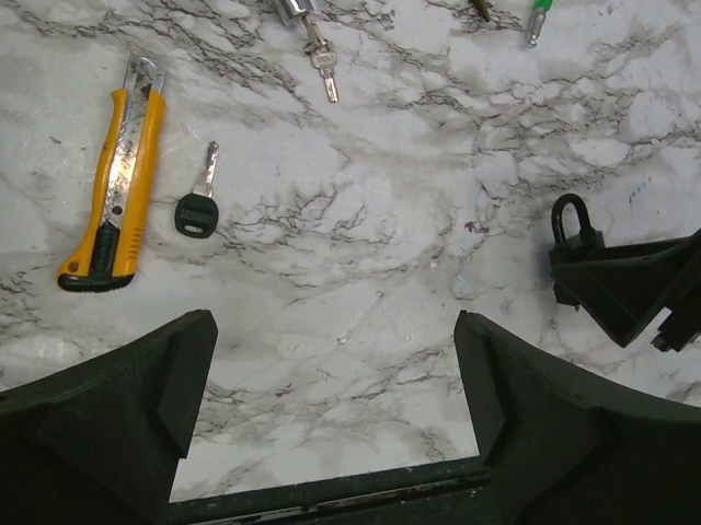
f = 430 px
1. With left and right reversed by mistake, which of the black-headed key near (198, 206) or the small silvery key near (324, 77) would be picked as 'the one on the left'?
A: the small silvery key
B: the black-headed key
A: the small silvery key
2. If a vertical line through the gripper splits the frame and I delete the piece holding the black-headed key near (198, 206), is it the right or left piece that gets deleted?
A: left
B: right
A: left
